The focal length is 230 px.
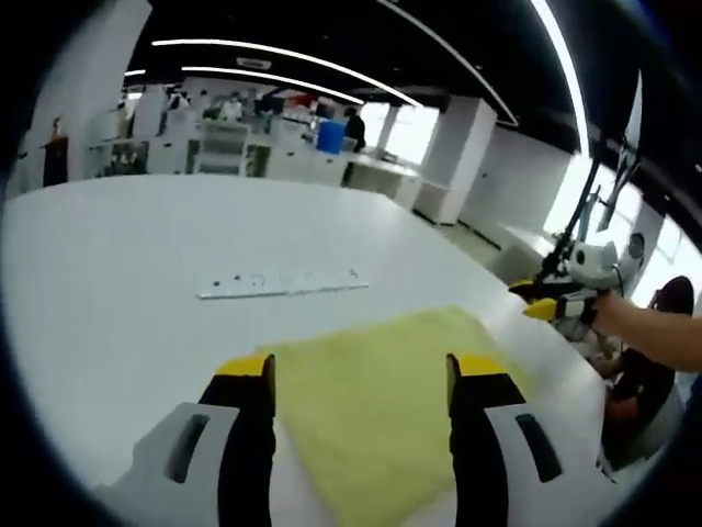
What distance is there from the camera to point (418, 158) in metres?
5.041

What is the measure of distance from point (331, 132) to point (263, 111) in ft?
12.688

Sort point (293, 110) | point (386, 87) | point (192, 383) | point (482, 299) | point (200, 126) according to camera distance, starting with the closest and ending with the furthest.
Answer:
point (192, 383) < point (482, 299) < point (200, 126) < point (386, 87) < point (293, 110)

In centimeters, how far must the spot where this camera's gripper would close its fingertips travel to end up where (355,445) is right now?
12.0

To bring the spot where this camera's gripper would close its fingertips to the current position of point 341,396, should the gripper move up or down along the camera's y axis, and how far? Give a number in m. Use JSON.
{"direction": "down", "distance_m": 0.087}

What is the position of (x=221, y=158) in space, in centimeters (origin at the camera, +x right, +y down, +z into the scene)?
(-117.5, -84.0, 158.3)

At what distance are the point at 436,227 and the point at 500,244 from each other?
60.92 inches

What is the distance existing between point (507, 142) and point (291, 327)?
17.419 feet

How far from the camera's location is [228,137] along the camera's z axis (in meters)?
1.520

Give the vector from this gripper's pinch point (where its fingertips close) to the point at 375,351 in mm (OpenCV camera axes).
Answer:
(21, 63, 144)

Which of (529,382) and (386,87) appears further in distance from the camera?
(386,87)

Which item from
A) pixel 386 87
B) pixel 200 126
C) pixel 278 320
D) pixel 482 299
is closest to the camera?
pixel 278 320

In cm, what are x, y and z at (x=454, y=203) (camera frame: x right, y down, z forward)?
(180.4, -104.5, 412.9)

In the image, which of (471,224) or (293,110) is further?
(293,110)

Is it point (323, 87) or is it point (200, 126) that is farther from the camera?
point (323, 87)

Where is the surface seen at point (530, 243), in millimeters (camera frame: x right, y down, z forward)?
(1575, -140, 1742)

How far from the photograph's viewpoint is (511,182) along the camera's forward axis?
149.16 inches

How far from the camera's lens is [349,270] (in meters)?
0.415

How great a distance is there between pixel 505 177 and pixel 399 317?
489.1 cm

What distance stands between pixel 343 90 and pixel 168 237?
736.1 cm

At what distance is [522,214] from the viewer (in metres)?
3.682

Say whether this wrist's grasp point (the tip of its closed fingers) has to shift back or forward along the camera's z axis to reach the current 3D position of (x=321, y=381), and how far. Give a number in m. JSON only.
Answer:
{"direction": "forward", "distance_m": 0.088}

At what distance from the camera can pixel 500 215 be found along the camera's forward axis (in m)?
4.064

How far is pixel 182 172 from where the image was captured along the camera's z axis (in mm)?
1444

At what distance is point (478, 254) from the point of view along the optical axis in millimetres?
3483

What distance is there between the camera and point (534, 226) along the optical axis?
3506 millimetres

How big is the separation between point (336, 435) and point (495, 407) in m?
0.162
